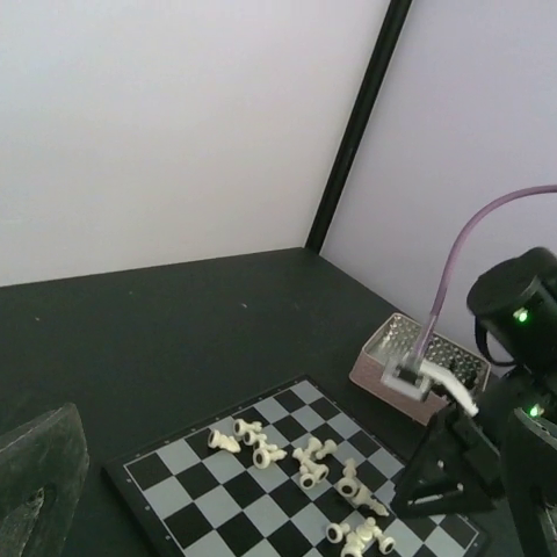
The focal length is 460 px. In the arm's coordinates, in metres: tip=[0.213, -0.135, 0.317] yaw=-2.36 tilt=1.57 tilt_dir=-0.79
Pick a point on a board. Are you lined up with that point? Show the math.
Board: at (201, 501)
Going straight down, the gripper lands: below the picture
Error right in the picture ≈ -0.003 m
Error up in the picture ≈ 0.203 m
Picture right, in the arm's axes = (cos(yaw), sin(yaw)) = (cos(-2.36), sin(-2.36)) = (-0.710, -0.704)
Picture up, in the arm's axes = (-sin(yaw), cos(yaw)) = (0.704, -0.710)
Move = error right × picture right + error up × picture up = -0.003 × (-0.710, -0.704) + 0.203 × (0.704, -0.710) = (0.145, -0.142) m
Goal = tip + move = (0.213, -0.135) + (0.145, -0.142) = (0.358, -0.277) m
Length of the move = √(0.145² + (-0.142)²) = 0.203 m
Lined up (within 0.02 m)? 0.203 ≥ 0.02, so no
